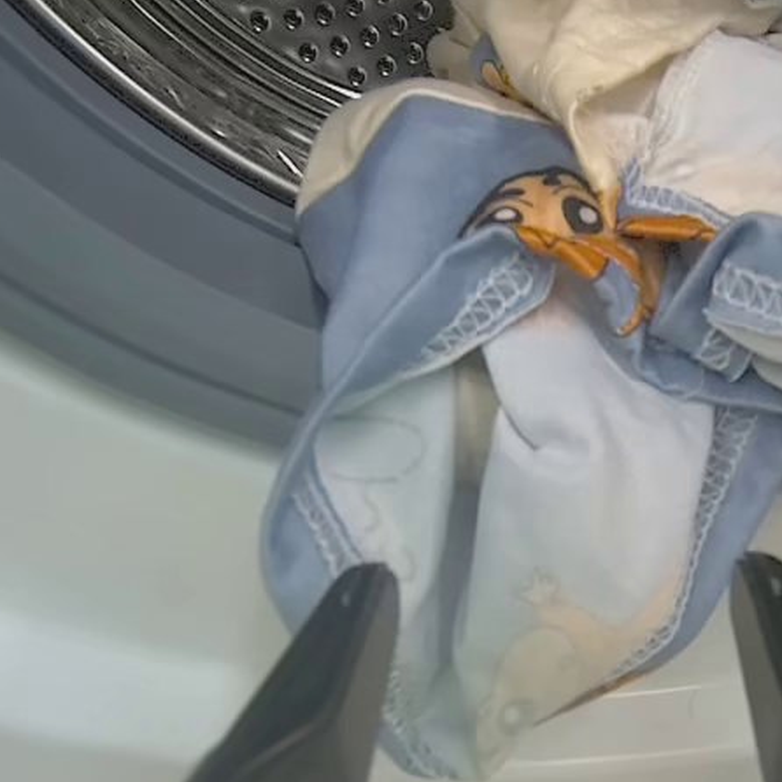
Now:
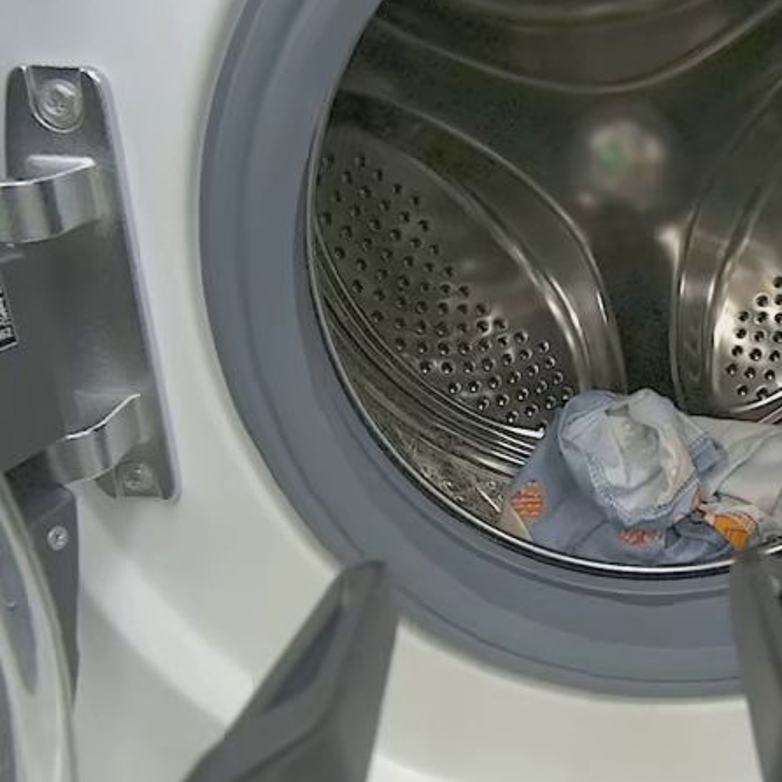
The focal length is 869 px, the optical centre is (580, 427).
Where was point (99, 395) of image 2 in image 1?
out of view
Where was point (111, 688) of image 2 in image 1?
out of view
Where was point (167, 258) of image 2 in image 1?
out of view
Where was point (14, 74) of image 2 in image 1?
out of view
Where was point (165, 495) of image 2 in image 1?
out of view
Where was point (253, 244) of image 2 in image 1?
out of view
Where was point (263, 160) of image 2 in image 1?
out of view
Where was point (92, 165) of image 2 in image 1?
out of view
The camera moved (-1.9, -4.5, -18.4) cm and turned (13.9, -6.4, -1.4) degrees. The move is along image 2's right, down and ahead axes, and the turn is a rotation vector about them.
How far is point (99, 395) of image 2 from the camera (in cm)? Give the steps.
Same point in image 1: out of view, so can't triangulate
Depth ≈ 28.1 cm
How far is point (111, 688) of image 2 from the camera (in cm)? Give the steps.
Same point in image 1: out of view, so can't triangulate
Depth ≈ 32.5 cm
